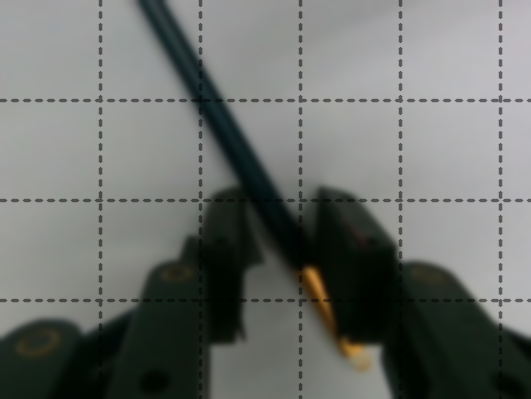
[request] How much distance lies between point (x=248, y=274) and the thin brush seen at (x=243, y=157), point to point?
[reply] Best guess: 3.6 centimeters.
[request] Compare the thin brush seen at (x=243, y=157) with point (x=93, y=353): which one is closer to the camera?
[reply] Point (x=93, y=353) is nearer.
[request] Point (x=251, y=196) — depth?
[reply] I'd estimate 10.3 centimeters.
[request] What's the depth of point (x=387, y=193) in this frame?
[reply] Its depth is about 10.7 centimeters.
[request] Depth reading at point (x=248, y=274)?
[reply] Point (x=248, y=274) sits about 10.9 centimeters away.
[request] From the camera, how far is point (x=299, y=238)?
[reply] Looks like 10.8 centimeters.
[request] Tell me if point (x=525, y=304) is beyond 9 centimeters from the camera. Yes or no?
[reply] yes
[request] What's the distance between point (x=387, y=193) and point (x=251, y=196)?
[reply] Close to 4.0 centimeters.
